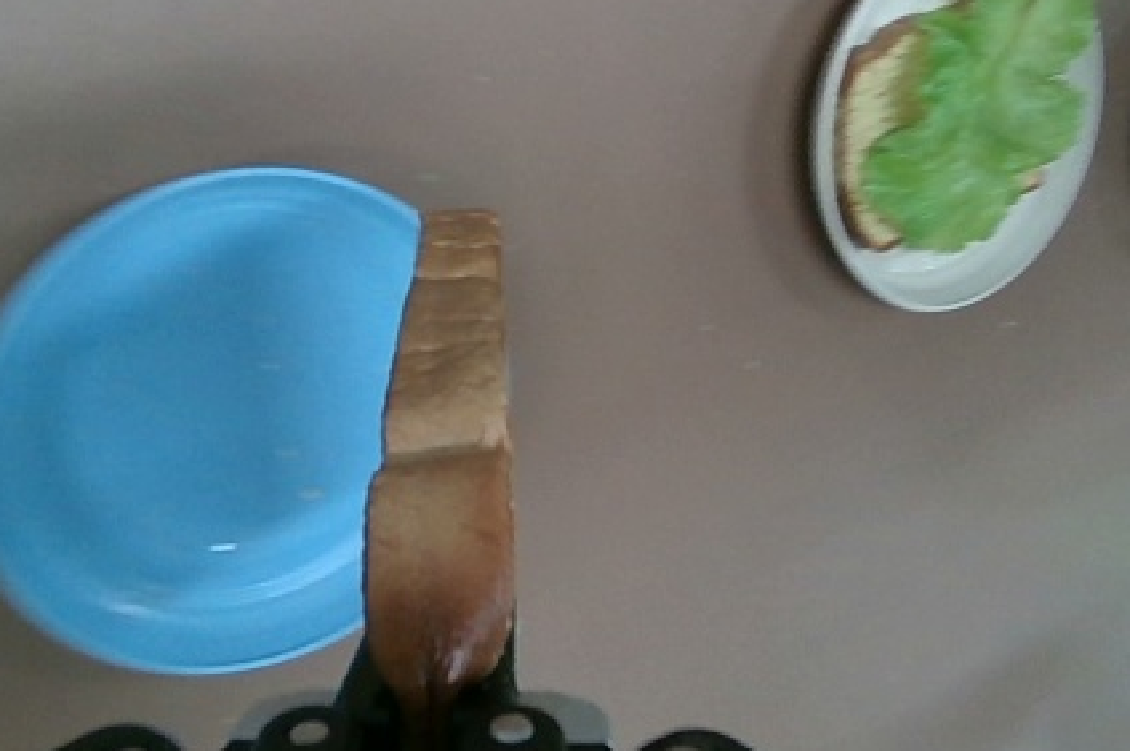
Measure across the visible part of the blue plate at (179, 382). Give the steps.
Physical span ~ 18.7 cm
Opposite edges: (136, 668), (209, 178)
Span in pixels = sqrt((209 - 136)**2 + (668 - 178)**2) = 495 px
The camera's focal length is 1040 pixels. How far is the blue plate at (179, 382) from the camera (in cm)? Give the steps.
Depth = focal length * physical span / span in pixels = 1040 * 18.7 / 495 = 39.3 cm
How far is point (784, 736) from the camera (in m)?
0.60
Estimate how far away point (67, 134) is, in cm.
35.5
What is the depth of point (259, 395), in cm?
40.3
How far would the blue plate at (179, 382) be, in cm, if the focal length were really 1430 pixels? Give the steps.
Depth = focal length * physical span / span in pixels = 1430 * 18.7 / 495 = 54.0 cm
